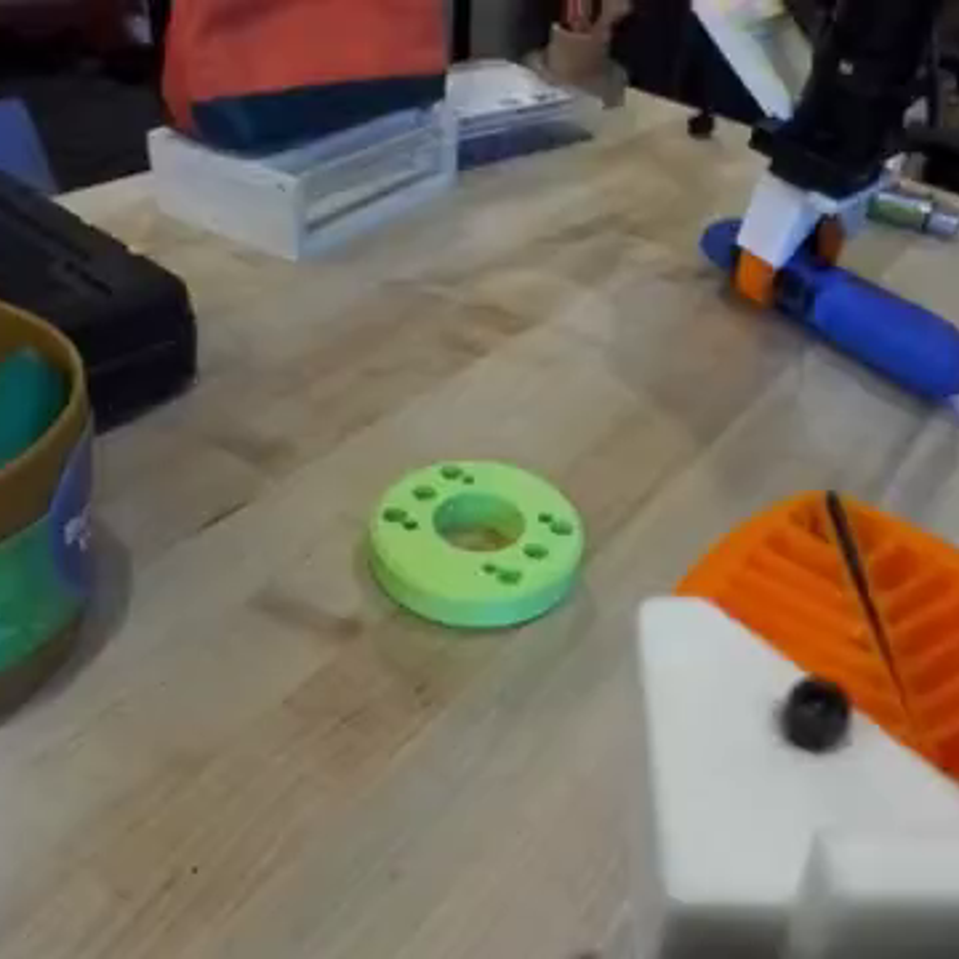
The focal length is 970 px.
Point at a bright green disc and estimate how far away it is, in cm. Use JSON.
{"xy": [475, 523], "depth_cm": 42.3}
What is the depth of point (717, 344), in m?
0.601
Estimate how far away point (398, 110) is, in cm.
68.0
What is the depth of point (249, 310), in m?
0.549
